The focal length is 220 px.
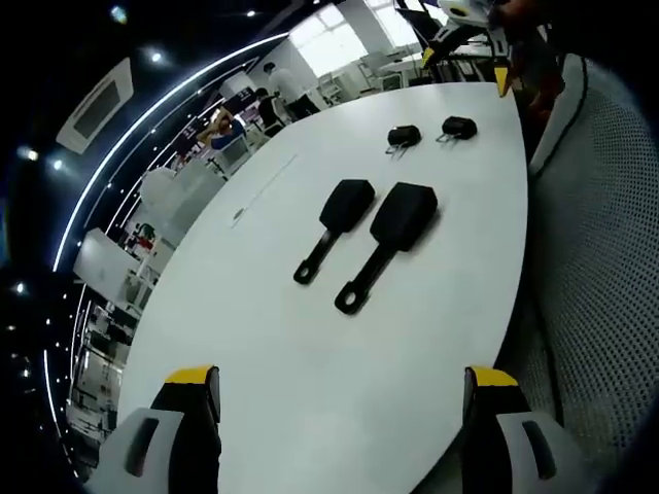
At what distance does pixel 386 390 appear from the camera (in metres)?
0.151

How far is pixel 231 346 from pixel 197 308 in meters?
0.189

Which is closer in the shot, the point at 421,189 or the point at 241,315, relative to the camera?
the point at 421,189

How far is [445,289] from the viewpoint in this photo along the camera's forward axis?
173mm

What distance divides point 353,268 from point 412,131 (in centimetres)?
26.2

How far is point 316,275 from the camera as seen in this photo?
0.259 meters

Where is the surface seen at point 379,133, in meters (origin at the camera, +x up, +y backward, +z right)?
(0.272, -0.396, 0.082)

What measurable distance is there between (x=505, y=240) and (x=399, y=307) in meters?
0.122

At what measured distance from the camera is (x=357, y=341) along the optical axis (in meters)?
0.189

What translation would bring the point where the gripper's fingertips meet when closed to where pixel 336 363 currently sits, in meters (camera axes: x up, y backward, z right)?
(-0.035, -0.070, -0.007)

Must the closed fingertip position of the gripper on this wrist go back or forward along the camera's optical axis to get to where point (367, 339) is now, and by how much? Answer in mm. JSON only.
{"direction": "forward", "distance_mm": 70}

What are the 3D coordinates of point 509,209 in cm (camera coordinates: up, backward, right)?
(5.5, -17.3, 17.6)

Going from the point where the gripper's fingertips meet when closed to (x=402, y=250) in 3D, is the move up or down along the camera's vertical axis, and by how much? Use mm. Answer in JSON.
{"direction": "up", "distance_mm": 71}

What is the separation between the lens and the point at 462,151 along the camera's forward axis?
0.817 ft

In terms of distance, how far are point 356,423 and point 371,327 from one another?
8.8 centimetres

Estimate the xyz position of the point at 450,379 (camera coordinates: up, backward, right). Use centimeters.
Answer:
(-8.7, -13.1, 8.2)

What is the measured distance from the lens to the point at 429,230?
213 mm

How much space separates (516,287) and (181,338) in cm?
56.1

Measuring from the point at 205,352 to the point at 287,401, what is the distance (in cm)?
20.6

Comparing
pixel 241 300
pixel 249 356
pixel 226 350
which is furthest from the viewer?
pixel 241 300

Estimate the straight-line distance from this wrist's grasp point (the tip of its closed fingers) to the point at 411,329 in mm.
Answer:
78

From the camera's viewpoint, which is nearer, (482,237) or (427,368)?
(427,368)

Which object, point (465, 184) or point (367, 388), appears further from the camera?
point (465, 184)

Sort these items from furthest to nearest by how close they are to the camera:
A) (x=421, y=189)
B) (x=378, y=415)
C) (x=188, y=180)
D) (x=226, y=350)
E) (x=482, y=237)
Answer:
(x=188, y=180)
(x=226, y=350)
(x=421, y=189)
(x=482, y=237)
(x=378, y=415)

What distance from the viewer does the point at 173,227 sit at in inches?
35.51

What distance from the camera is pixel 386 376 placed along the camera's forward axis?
0.158m

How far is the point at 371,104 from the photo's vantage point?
55.7 cm
